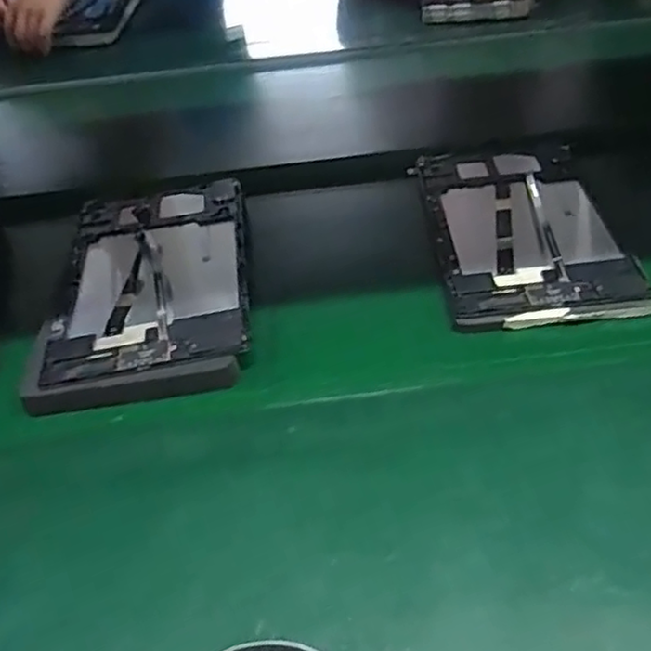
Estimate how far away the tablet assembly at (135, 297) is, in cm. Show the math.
Edges: (137, 197), (137, 403)
Physical size ~ 17.3 cm
Size in the image = 403 - 197 = 206 px
Focal length ~ 680 px
Depth = focal length * physical size / size in the image = 680 * 17.3 / 206 = 57.1 cm
